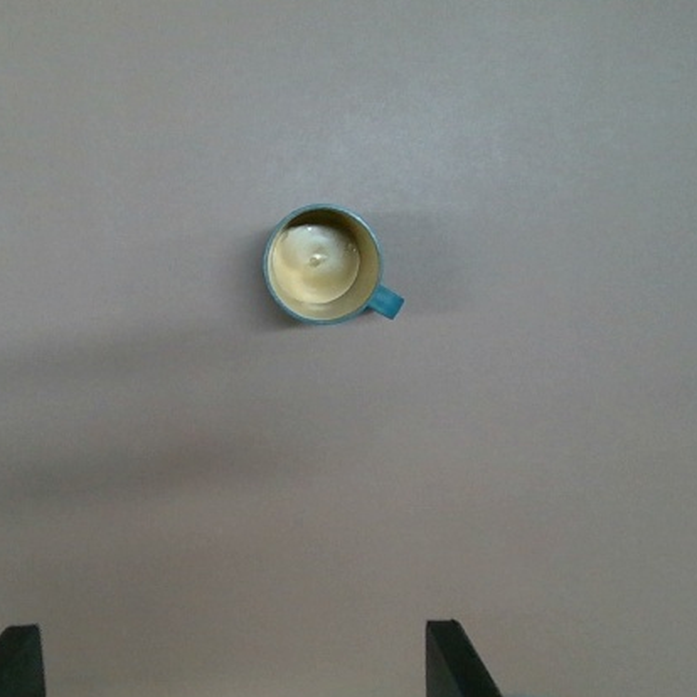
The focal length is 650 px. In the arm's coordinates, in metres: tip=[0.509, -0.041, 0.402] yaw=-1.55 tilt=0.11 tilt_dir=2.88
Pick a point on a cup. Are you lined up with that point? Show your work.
Cup: at (325, 266)
Going straight down, the gripper lands at: (277, 358)
Offset right in the image ≈ 0.042 m
Offset up in the image ≈ 0.076 m
Image right, in the arm's axes = (cos(yaw), sin(yaw)) = (cos(-1.55), sin(-1.55)) = (0.021, -1.000)
Image up, in the arm's axes = (-sin(yaw), cos(yaw)) = (1.000, 0.021)
Move = offset right * image right + offset up * image up = 0.042 * (0.021, -1.000) + 0.076 * (1.000, 0.021) = (0.077, -0.040) m
New position = tip + move = (0.509, -0.041) + (0.077, -0.040) = (0.586, -0.081) m
Length of the move = sqrt(0.077^2 + (-0.040)^2) = 0.087 m
Lined up (within 0.02 m)? 0.087 >= 0.02, so no
